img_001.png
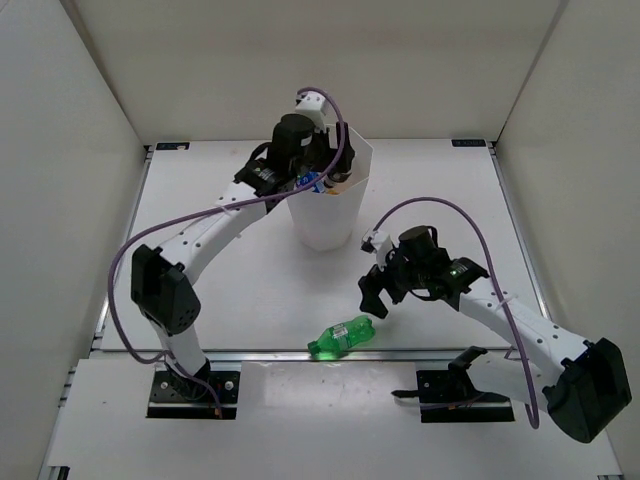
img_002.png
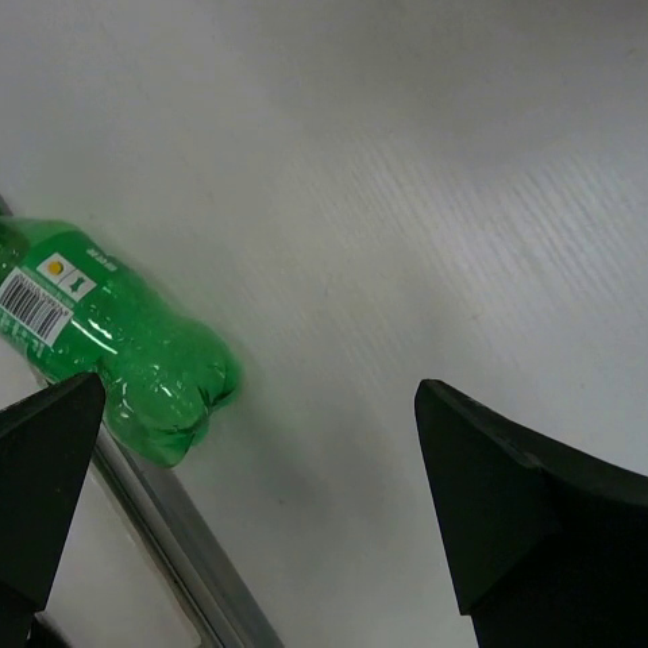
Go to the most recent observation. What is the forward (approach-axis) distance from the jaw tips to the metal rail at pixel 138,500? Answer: 0.024 meters
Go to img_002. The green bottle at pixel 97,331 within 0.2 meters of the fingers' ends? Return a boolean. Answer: true
